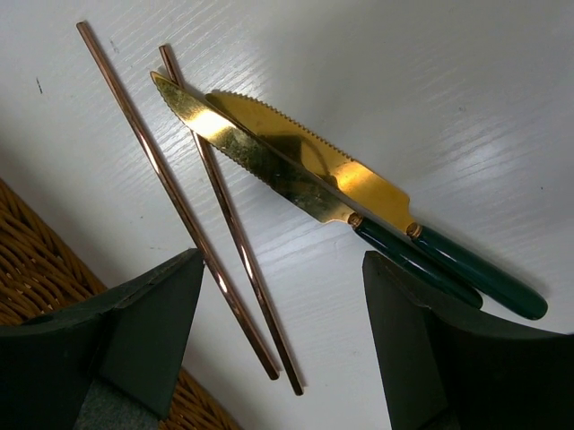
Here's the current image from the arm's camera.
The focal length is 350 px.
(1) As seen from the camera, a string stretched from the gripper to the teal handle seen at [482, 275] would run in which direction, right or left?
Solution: right
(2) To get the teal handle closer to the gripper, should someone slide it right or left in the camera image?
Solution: left
